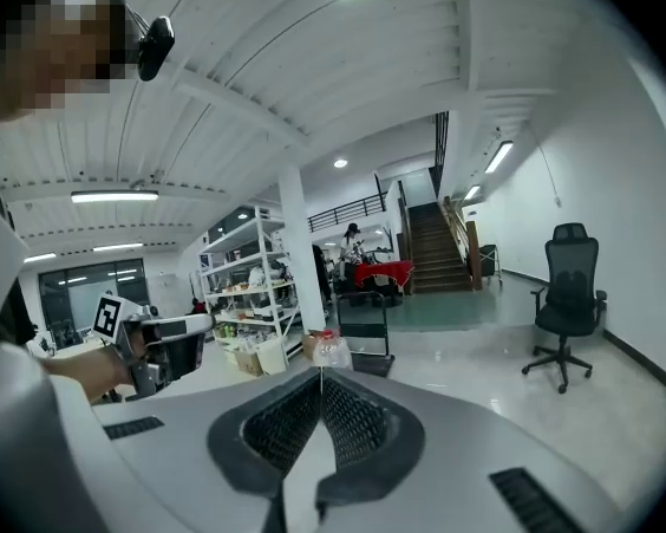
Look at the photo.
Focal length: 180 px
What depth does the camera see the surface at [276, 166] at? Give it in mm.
The depth is 2420 millimeters.
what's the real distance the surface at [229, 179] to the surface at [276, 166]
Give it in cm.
It comes to 95.9 centimeters.
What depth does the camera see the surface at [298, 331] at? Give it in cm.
It's 262.6 centimeters away.
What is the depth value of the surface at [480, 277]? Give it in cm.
Approximately 285.2 centimeters.
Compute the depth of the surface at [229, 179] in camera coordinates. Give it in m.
2.656 meters or so.
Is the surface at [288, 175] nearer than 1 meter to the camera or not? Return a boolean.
False
